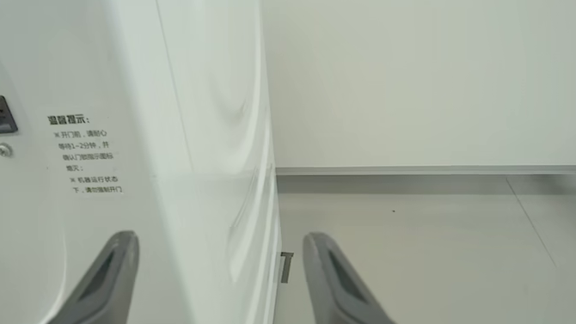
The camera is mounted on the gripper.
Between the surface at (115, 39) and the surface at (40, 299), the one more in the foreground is the surface at (115, 39).
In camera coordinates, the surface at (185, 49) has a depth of 269 mm.
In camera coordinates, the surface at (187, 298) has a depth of 251 mm.
